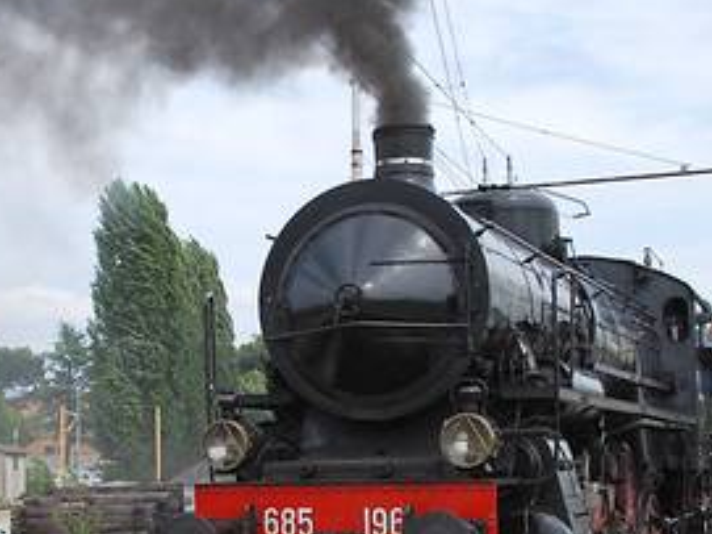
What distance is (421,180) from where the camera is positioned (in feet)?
35.0

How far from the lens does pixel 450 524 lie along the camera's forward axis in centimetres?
831

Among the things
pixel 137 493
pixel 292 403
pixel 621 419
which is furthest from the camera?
pixel 137 493

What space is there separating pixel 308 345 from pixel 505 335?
4.46 feet

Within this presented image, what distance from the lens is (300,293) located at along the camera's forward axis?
9.96m

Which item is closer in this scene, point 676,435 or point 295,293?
point 295,293

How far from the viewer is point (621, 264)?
16.5 meters

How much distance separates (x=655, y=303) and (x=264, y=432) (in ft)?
25.2

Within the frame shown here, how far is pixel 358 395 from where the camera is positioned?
975cm

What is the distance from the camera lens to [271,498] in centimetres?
905

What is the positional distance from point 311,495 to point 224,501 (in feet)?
2.12

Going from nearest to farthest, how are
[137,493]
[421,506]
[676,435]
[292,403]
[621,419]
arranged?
[421,506]
[292,403]
[621,419]
[676,435]
[137,493]

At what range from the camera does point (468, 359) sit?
30.7 ft

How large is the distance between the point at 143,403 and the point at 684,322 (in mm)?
32730

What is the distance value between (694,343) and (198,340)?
1313 inches

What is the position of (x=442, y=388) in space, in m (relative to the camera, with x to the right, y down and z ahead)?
(0.58, 0.82, 9.41)

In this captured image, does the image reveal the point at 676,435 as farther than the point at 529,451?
Yes

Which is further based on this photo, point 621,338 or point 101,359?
point 101,359

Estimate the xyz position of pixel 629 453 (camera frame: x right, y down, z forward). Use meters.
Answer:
(2.50, 1.73, 13.12)

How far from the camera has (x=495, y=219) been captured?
12.7 m

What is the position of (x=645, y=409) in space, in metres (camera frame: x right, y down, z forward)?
(2.67, 1.34, 13.33)

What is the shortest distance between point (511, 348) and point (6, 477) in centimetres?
4805

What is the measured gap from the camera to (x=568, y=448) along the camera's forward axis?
10.2 meters
